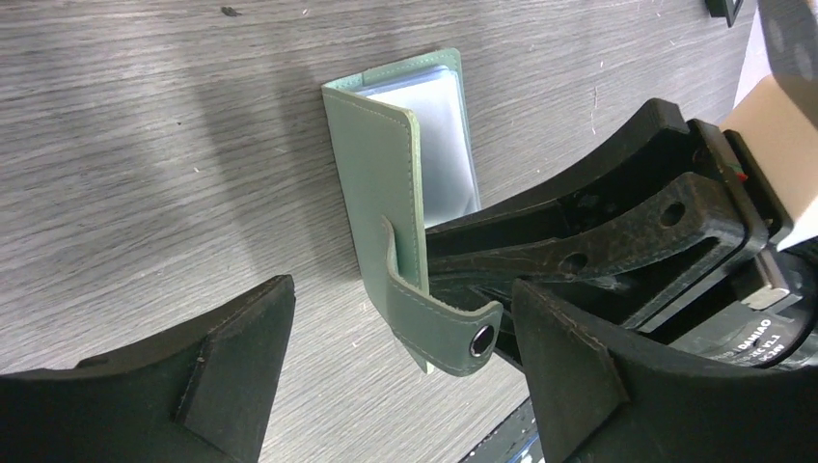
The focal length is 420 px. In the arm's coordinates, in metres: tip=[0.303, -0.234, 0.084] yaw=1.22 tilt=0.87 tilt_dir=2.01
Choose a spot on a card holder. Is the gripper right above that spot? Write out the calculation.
Card holder: pixel (447, 335)
Going straight down, the gripper lands at: (309, 237)
Offset right in the image ≈ 0.006 m
Offset up in the image ≈ -0.015 m
Image right, in the arm's axes = (cos(yaw), sin(yaw)) = (cos(1.22), sin(1.22)) = (0.344, 0.939)
Image up, in the arm's axes = (-sin(yaw), cos(yaw)) = (-0.939, 0.344)
Move = offset right * image right + offset up * image up = 0.006 * (0.344, 0.939) + (-0.015) * (-0.939, 0.344) = (0.016, 0.000) m
Target = tip + move = (0.303, -0.234) + (0.016, 0.000) = (0.319, -0.234) m
Length of the move = sqrt(0.016^2 + 0.000^2) = 0.016 m
Lined up (within 0.02 m)? 0.016 < 0.02, so yes
